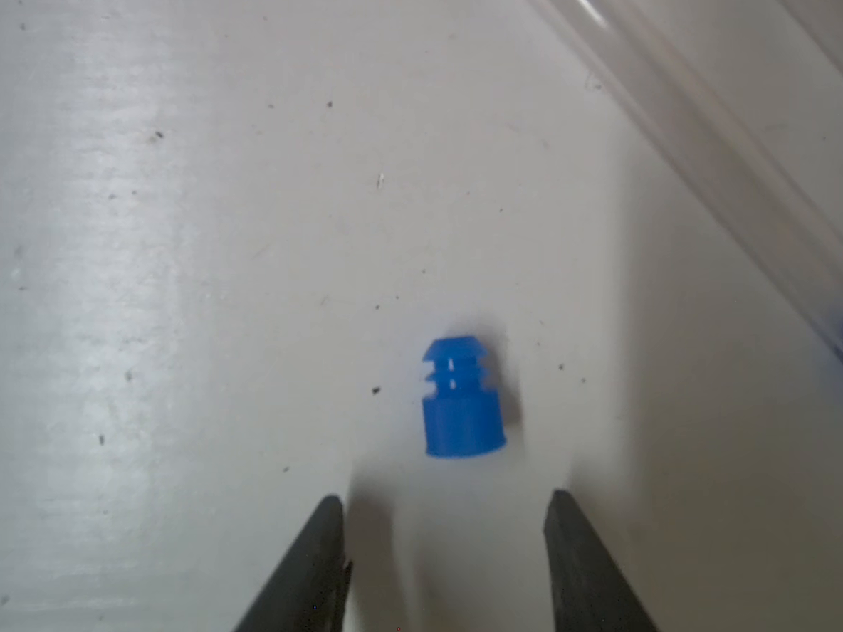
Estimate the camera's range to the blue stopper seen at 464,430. ~9.6 centimeters
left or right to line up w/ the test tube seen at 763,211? right
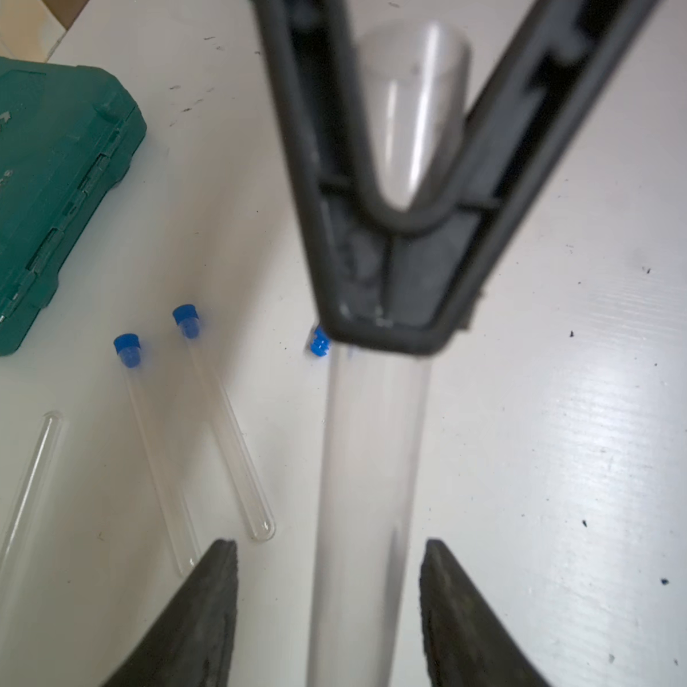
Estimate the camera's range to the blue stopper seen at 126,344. ~27.8 centimeters
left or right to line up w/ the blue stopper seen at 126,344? left
